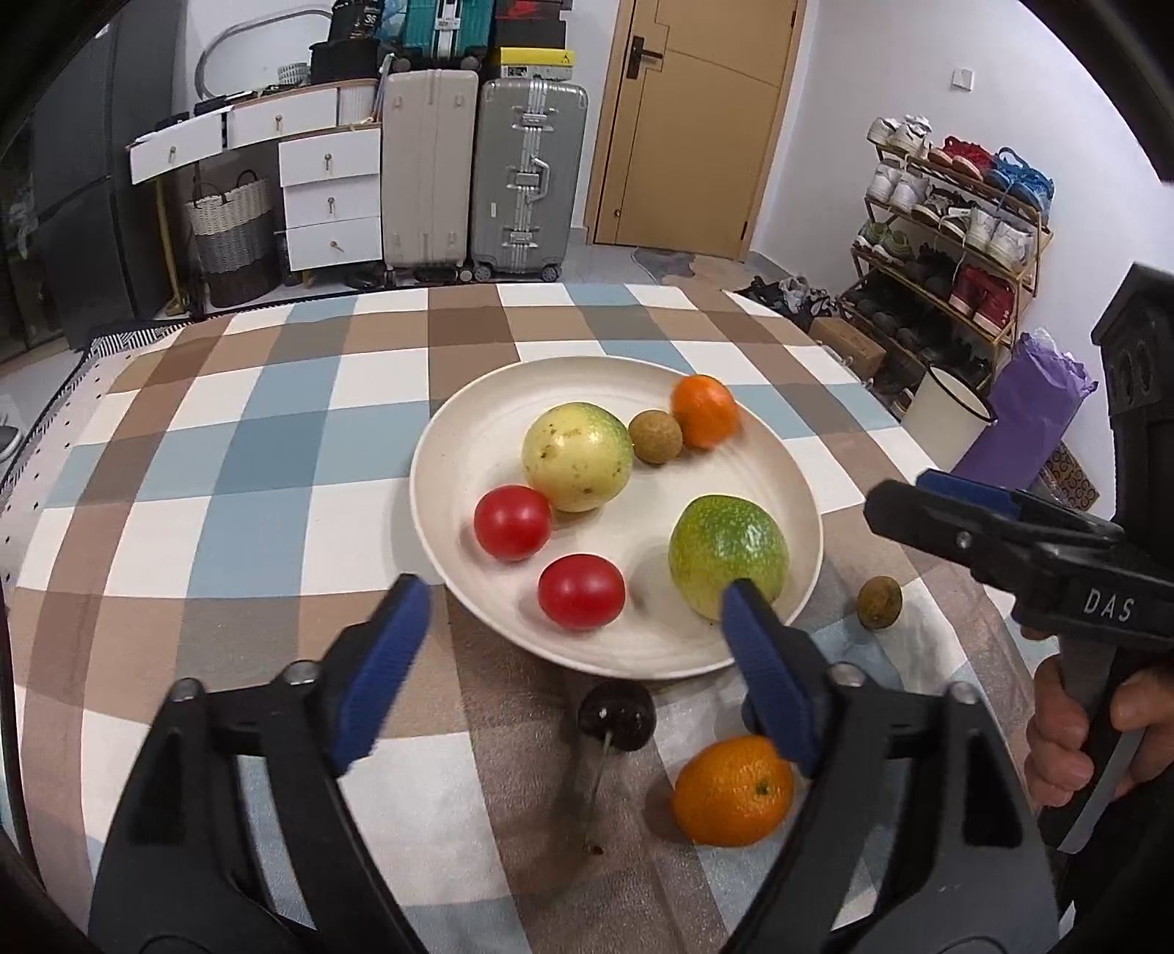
- From the woven basket at (232,243), in which camera directions and by how much does the wooden door at (698,125) lie? Left/right, up/down, forward/back please. I need it in centimetres. Positive means right and up and forward.
= (174.7, 81.9, 54.9)
- Thinking about the slightly blurred orange at (705,412), would the woven basket at (232,243) need to go farther away from the camera or closer to the camera to end up in the same spot?
= closer
- Toward which side of the frame must the dark cherry be moved to get to the woven basket at (232,243)? Say left or right.
= left
- The slightly blurred orange at (705,412) stays where it is. Does the woven basket at (232,243) need to move up or down in the image to get there?
= down
